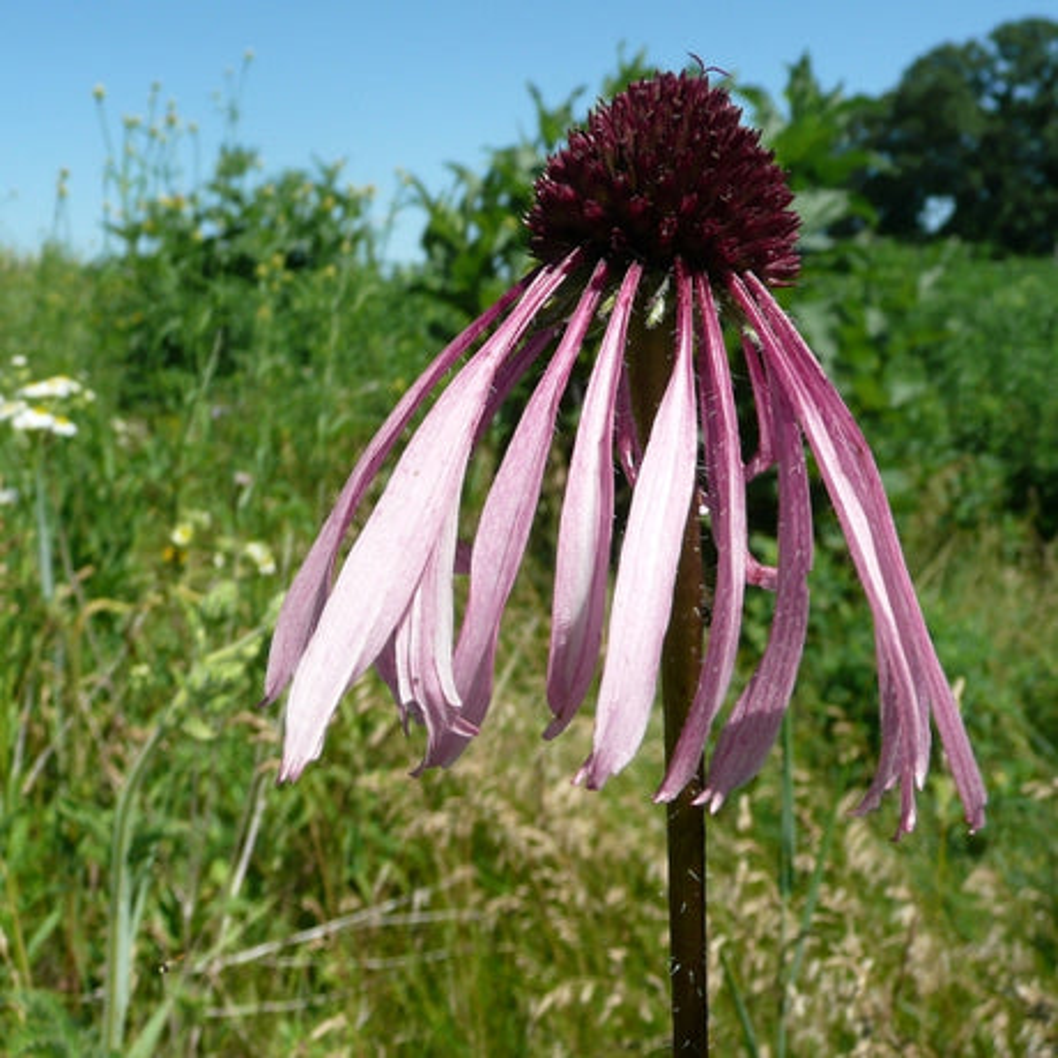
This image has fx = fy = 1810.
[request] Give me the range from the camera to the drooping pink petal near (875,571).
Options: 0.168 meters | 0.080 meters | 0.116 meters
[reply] 0.168 meters
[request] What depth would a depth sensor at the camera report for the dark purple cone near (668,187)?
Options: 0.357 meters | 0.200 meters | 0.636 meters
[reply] 0.200 meters
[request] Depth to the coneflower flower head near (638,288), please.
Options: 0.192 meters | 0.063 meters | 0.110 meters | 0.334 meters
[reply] 0.192 meters
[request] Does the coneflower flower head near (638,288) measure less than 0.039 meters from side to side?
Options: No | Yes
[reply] No
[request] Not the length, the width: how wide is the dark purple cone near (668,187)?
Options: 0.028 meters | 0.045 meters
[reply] 0.028 meters
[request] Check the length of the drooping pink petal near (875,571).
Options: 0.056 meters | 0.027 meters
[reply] 0.056 meters
